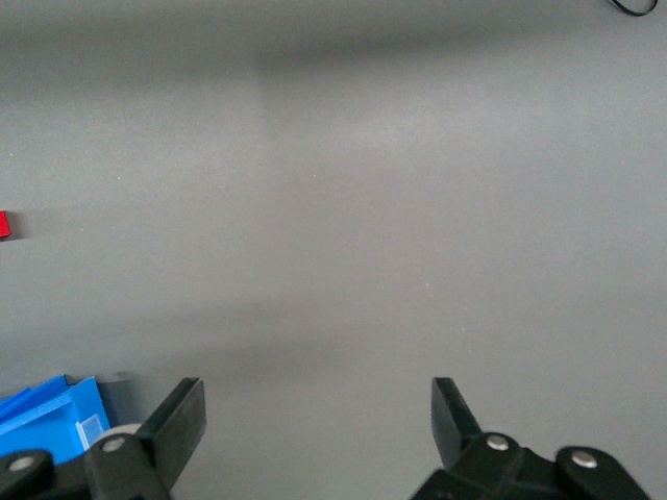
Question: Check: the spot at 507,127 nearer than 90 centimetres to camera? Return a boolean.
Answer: true

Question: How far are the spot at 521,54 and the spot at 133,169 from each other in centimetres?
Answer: Somewhere around 54.4 centimetres.

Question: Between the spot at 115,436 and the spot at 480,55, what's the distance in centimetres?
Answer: About 57.7 centimetres, straight-line.

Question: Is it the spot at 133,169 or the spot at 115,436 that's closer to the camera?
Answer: Pretty sure it's the spot at 115,436.

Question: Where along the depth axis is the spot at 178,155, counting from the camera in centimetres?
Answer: It's 55.0 centimetres away.

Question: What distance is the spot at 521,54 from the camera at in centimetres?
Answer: 52.7 centimetres or so.

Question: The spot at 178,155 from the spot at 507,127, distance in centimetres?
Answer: Around 44.8 centimetres.

